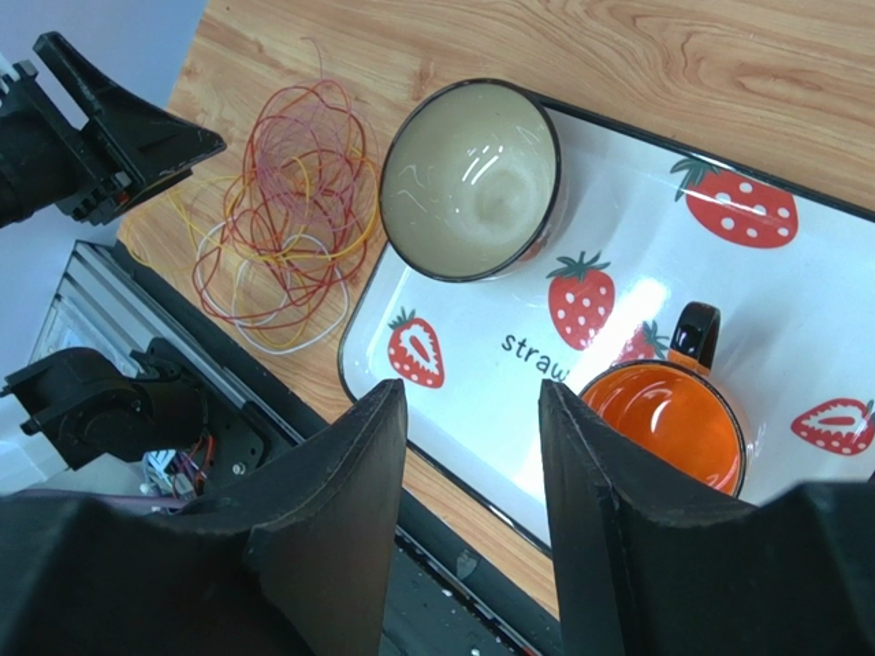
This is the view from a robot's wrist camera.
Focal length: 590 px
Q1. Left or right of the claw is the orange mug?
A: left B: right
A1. B

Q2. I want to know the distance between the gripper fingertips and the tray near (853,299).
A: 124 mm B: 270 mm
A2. B

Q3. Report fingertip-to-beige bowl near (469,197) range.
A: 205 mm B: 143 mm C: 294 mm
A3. C

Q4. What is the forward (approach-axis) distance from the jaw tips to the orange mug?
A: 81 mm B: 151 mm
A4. A

